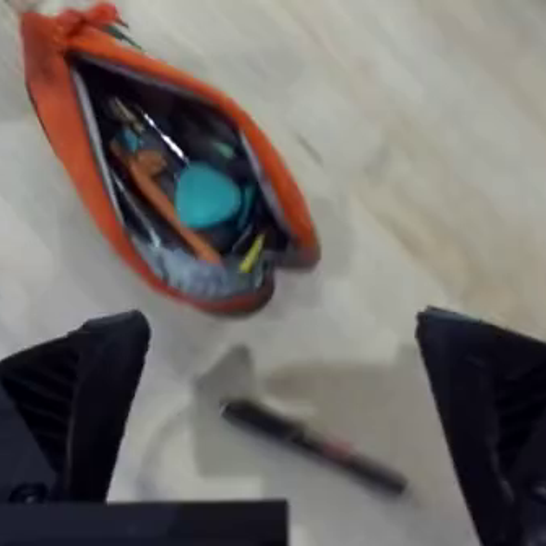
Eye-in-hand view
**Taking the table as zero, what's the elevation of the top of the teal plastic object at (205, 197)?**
41 mm

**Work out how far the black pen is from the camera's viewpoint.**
392 mm

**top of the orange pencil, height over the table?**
39 mm

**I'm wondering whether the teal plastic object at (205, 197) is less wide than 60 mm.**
Yes

